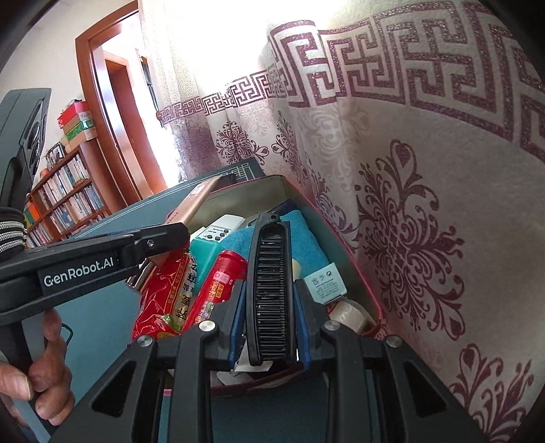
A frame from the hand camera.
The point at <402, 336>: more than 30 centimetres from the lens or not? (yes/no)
no
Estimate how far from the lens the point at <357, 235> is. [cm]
14.3 centimetres
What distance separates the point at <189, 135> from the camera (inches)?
20.1 inches
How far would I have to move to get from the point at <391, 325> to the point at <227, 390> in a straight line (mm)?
151 millimetres
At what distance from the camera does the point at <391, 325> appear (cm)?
15.9 centimetres
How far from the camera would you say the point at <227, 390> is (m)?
0.102 metres
